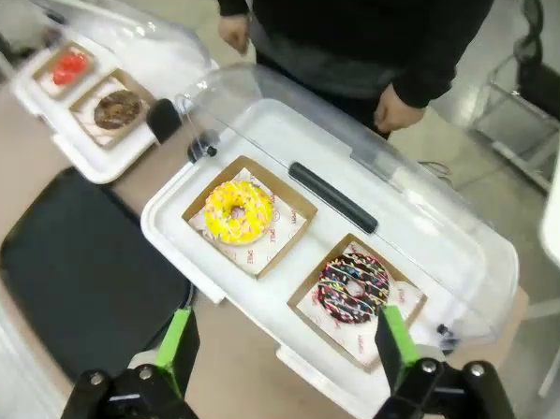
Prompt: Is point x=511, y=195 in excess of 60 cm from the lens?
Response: Yep

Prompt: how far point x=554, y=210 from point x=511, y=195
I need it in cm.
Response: 110.4 cm

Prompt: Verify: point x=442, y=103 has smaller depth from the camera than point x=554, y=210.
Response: Nope

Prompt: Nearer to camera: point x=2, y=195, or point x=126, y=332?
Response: Point x=126, y=332

